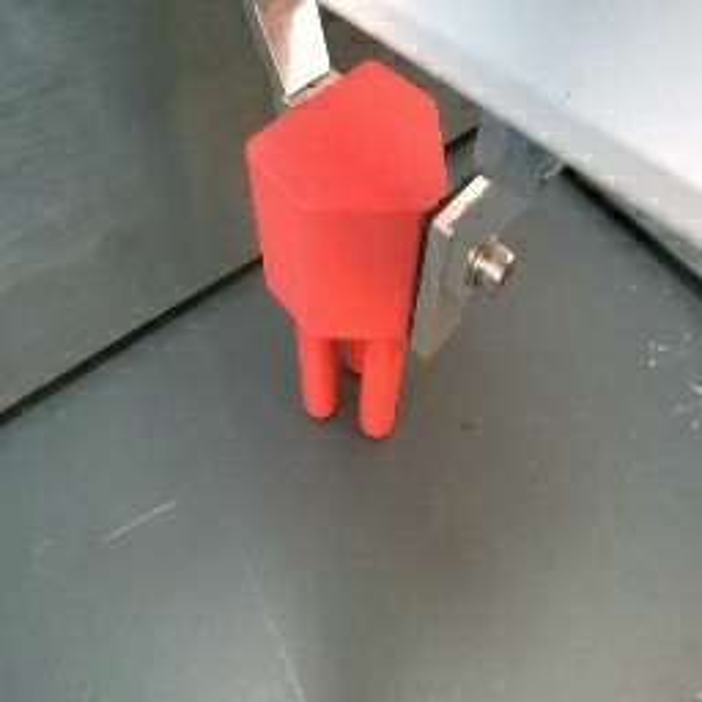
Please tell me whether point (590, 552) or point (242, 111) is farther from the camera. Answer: point (242, 111)
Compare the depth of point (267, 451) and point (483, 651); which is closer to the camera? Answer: point (483, 651)
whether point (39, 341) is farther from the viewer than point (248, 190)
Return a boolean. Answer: false
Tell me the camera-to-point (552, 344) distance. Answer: 216 mm
